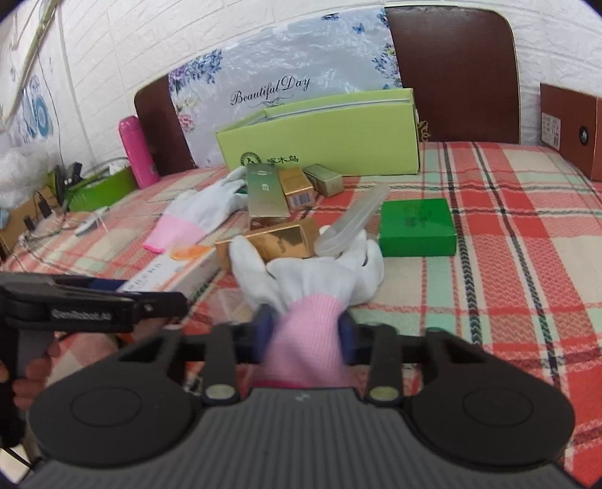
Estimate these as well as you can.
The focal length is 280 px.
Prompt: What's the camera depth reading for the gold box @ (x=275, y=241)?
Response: 7.6 inches.

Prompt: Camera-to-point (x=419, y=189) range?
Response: 11.3 inches.

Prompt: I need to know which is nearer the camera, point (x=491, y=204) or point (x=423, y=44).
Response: Point (x=491, y=204).

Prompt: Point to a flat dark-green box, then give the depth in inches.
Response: (x=416, y=228), 8.0 inches

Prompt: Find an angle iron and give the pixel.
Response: I'd need a view that shows the angle iron, and this one doesn't.

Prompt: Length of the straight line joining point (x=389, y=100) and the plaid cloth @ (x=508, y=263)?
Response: 13.3 inches.

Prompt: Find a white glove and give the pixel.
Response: (x=320, y=278)

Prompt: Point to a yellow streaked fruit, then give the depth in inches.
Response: I can't find the yellow streaked fruit in this picture.

